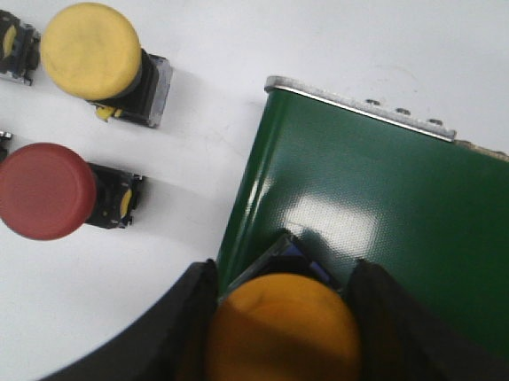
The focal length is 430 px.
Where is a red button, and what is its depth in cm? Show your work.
Pixel: (48, 186)
Edges: (48, 143), (48, 239)
Apparent size = 239 − 143 = 96 px
Real size ≈ 3.7 cm
Depth = focal length × real size / apparent size = 430 × 3.7 / 96 = 16.6 cm
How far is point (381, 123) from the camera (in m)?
0.181
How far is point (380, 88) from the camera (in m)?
0.254
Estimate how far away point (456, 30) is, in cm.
25.6
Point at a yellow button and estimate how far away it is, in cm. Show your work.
Pixel: (91, 50)
Edges: (57, 85), (124, 18)
Apparent size = √((124 − 57)² + (85 − 18)²) = 95 px
Real size ≈ 3.7 cm
Depth = focal length × real size / apparent size = 430 × 3.7 / 95 = 16.7 cm
